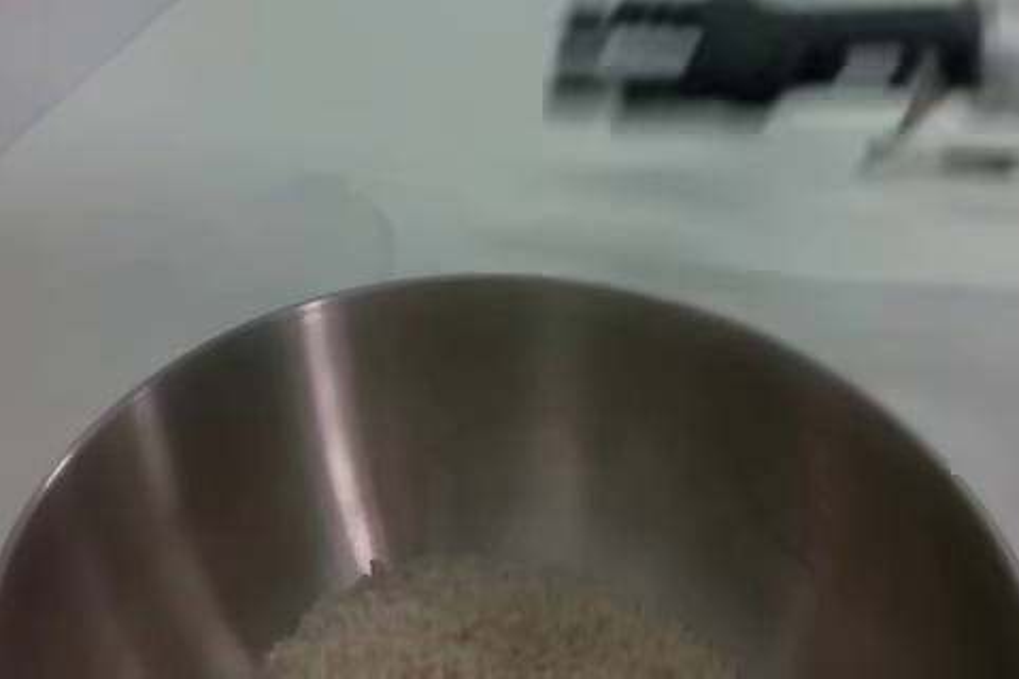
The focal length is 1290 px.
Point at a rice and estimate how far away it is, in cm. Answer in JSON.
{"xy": [492, 633], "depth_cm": 36.9}
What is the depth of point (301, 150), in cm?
62.1
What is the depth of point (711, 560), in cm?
36.1
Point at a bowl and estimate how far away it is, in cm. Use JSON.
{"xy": [575, 445], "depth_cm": 37.9}
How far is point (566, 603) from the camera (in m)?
0.38
